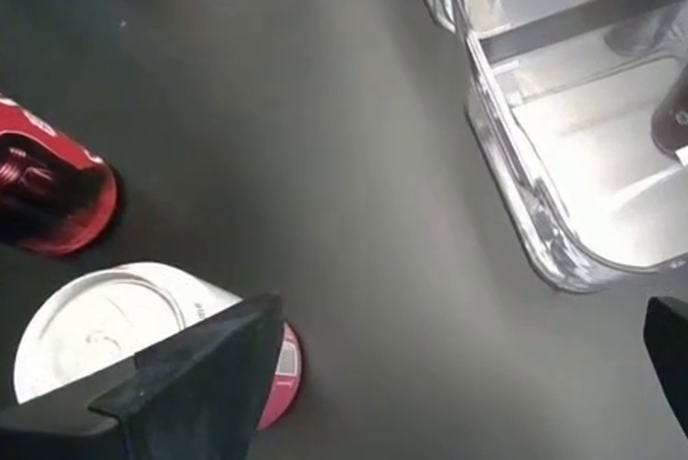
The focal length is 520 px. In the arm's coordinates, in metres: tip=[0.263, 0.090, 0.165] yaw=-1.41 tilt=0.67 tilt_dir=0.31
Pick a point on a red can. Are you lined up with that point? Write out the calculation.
Red can: at (5, 180)
Going straight down, the gripper lands at: (472, 353)
Offset right in the picture ≈ -0.208 m
Offset up in the picture ≈ 0.071 m
Picture right, in the arm's axes = (cos(yaw), sin(yaw)) = (cos(-1.41), sin(-1.41)) = (0.160, -0.987)
Picture up, in the arm's axes = (-sin(yaw), cos(yaw)) = (0.987, 0.160)
Move = offset right × picture right + offset up × picture up = -0.208 × (0.160, -0.987) + 0.071 × (0.987, 0.160) = (0.037, 0.217) m
Goal = tip + move = (0.263, 0.090) + (0.037, 0.217) = (0.300, 0.307) m
Distance to move = √(0.037² + 0.217²) = 0.220 m
Lined up (within 0.02 m)? 0.220 ≥ 0.02, so no
